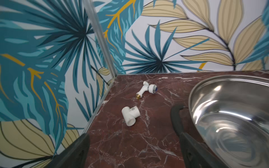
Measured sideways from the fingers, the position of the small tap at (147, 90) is 60 mm right.
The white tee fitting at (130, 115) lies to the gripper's left.
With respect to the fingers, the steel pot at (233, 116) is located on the right.
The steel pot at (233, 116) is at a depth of 296 mm.
